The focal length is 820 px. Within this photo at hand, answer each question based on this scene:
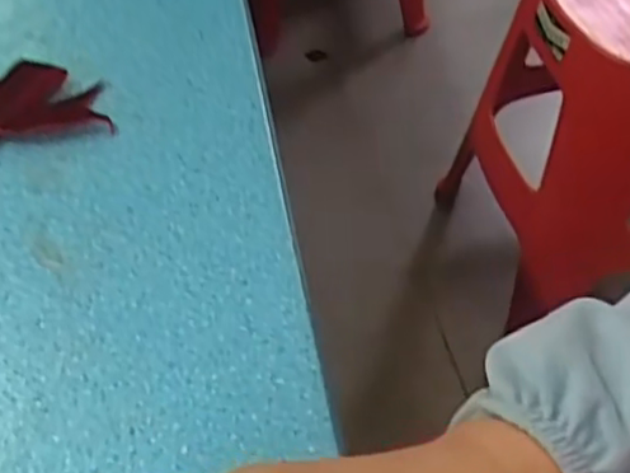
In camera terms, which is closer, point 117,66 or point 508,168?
point 117,66

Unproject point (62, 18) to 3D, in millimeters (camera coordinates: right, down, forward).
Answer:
(-162, -140, 515)

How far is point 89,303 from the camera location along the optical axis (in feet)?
1.235

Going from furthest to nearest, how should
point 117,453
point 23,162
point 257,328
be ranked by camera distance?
point 23,162, point 257,328, point 117,453

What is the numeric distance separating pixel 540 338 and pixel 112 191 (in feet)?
0.735

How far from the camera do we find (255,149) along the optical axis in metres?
0.440

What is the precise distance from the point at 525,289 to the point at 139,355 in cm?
98.5

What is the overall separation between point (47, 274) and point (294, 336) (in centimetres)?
12.5

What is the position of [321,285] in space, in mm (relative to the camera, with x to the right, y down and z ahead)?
(11, 77, 1288)

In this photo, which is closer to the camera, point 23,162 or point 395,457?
point 395,457

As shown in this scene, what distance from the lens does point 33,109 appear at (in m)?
0.450

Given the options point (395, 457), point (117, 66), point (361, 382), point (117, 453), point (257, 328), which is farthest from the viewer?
point (361, 382)

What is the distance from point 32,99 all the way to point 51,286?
0.131 metres

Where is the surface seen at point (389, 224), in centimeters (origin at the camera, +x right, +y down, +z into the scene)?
(12.9, -2.1, 143.4)

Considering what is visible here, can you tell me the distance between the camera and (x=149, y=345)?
36.2 cm

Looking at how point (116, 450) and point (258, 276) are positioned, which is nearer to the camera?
point (116, 450)

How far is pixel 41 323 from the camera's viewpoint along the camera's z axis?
368mm

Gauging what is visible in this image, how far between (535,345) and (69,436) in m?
0.192

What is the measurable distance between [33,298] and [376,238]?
1.096 m

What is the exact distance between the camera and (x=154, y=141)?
0.444 meters

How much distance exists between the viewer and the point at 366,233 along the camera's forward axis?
1442 millimetres

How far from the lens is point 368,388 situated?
1.162m

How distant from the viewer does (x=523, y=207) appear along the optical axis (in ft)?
3.869
